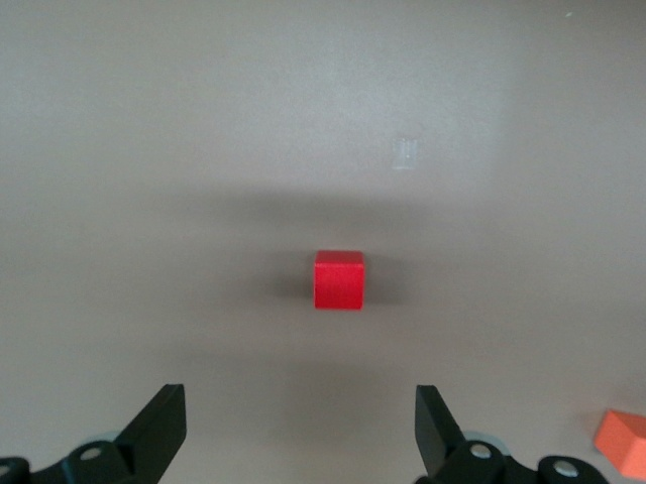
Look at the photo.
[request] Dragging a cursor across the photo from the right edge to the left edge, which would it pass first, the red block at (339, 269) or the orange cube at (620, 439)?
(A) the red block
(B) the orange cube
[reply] (B)
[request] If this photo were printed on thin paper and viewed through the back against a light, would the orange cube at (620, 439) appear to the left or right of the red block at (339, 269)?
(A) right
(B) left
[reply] (B)
